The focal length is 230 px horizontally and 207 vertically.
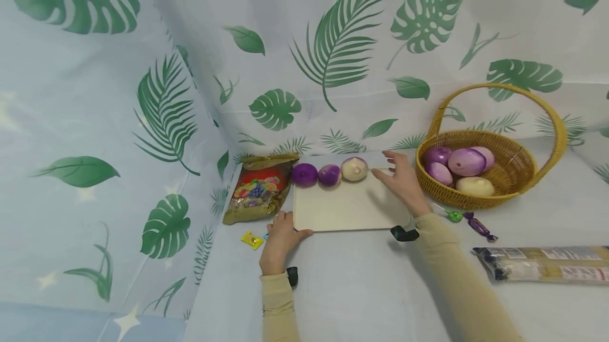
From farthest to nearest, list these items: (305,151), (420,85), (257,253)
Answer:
(305,151) > (257,253) > (420,85)

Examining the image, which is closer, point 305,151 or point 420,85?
point 420,85

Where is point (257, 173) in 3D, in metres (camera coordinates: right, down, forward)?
(-0.120, 0.007, 0.734)

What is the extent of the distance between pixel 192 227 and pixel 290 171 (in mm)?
326

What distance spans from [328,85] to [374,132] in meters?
0.24

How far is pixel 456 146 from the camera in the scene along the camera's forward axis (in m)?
0.70

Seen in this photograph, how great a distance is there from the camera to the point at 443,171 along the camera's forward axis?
580 millimetres

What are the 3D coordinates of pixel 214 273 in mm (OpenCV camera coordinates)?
(-209, 295, 594)

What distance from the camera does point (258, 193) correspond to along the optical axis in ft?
2.17

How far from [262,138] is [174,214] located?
37.7 cm

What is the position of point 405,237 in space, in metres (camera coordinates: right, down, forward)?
(0.229, 0.154, 0.479)

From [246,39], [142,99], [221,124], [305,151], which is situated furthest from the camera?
[305,151]

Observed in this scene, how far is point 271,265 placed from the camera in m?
0.48

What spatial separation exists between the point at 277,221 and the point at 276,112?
33.5cm

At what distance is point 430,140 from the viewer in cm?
65.9

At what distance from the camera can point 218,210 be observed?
0.70 metres

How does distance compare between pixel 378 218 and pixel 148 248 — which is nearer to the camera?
pixel 148 248

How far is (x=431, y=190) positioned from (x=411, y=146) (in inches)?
7.78

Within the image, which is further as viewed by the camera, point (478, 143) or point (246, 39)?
point (478, 143)

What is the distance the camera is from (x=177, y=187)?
0.49m

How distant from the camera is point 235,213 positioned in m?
0.67

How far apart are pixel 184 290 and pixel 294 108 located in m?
0.57

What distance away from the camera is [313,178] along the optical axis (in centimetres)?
68.3
